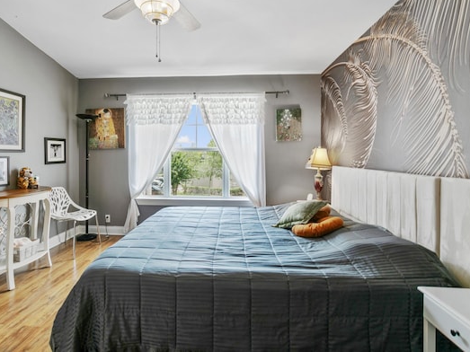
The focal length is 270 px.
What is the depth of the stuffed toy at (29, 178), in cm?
310.7
